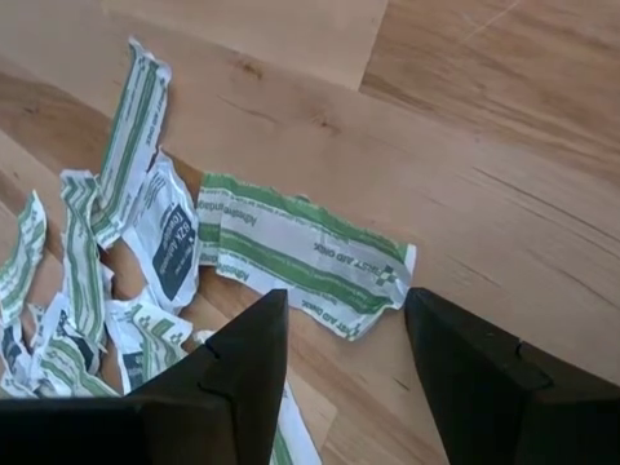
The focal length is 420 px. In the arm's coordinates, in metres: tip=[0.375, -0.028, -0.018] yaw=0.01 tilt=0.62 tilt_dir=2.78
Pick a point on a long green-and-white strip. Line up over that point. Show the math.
Long green-and-white strip: at (308, 258)
Going straight down, the gripper lands at: (358, 302)
Error right in the image ≈ -0.015 m
Error up in the image ≈ 0.010 m
Image right, in the arm's axes = (cos(yaw), sin(yaw)) = (cos(0.01), sin(0.01)) = (1.000, 0.010)
Image up, in the arm's axes = (-sin(yaw), cos(yaw)) = (-0.010, 1.000)
Move = error right × image right + error up × image up = -0.015 × (1.000, 0.010) + 0.010 × (-0.010, 1.000) = (-0.015, 0.010) m
Target = tip + move = (0.375, -0.028) + (-0.015, 0.010) = (0.360, -0.018) m
Distance to move = √((-0.015)² + 0.010²) = 0.018 m
Already lined up (within 0.02 m)? 0.018 < 0.02, so yes
